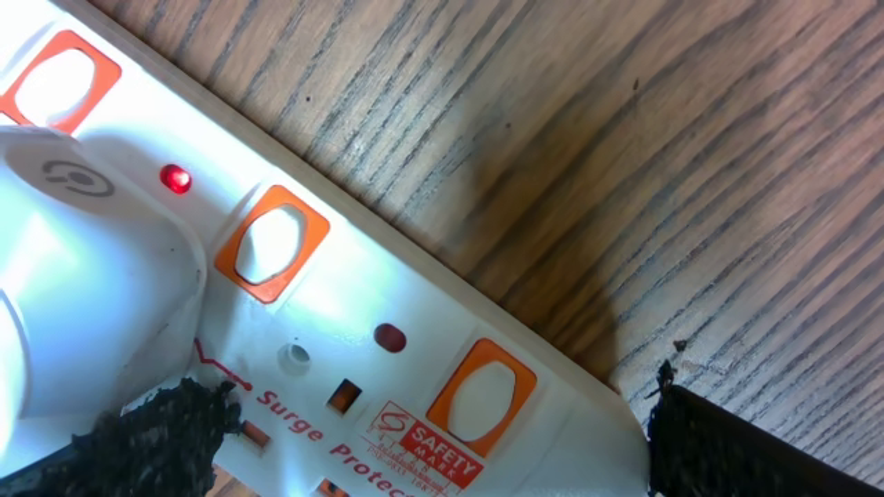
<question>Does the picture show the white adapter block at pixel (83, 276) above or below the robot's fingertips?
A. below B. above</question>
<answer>B</answer>
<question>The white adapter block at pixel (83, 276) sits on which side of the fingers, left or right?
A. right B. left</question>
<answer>B</answer>
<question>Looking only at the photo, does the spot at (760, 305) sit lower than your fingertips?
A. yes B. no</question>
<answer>B</answer>
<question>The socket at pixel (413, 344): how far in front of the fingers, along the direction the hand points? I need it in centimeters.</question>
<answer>0.5 cm</answer>
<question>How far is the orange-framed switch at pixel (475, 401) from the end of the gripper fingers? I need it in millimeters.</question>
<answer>8 mm</answer>
